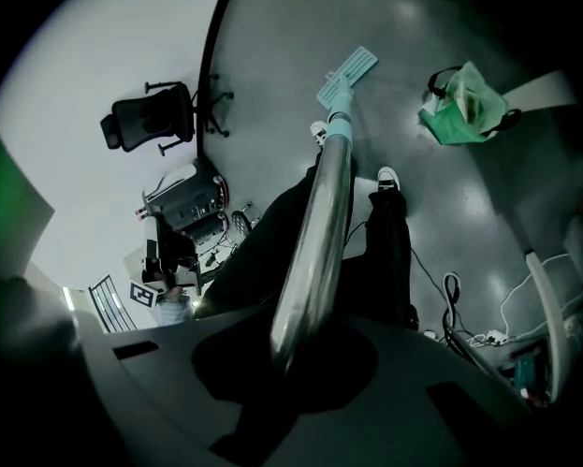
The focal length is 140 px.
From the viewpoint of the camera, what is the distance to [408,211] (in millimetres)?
587

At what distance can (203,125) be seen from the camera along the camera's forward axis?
1.41m

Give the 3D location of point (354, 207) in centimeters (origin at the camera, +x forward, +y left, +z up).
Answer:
(80.7, -37.9, 15.8)

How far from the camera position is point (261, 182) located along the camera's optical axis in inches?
50.00

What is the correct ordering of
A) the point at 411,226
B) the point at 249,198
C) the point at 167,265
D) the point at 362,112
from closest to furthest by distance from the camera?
the point at 167,265 → the point at 362,112 → the point at 411,226 → the point at 249,198

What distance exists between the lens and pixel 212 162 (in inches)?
67.87

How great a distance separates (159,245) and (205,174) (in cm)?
193.9

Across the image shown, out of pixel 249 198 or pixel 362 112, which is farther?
pixel 249 198

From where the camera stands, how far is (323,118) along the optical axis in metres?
0.63

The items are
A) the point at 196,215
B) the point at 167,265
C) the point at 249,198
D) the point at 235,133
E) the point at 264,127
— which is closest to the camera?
the point at 167,265

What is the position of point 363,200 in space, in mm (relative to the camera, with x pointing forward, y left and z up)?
(742, -409, 185)

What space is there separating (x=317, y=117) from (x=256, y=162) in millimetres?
687

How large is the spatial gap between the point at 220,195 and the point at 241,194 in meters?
0.44

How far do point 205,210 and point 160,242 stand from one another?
1.93m

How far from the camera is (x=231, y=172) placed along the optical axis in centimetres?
153.8

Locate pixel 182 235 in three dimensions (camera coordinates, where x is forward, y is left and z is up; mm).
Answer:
(264, 237, -5)

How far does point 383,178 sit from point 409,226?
0.30 meters

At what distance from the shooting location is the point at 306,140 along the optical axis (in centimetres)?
77.0

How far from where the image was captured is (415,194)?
52.5 cm

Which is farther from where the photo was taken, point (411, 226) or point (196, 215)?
point (196, 215)

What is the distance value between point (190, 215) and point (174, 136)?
1.05m

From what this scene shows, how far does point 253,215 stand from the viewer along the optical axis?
1714mm

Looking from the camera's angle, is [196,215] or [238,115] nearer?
[238,115]
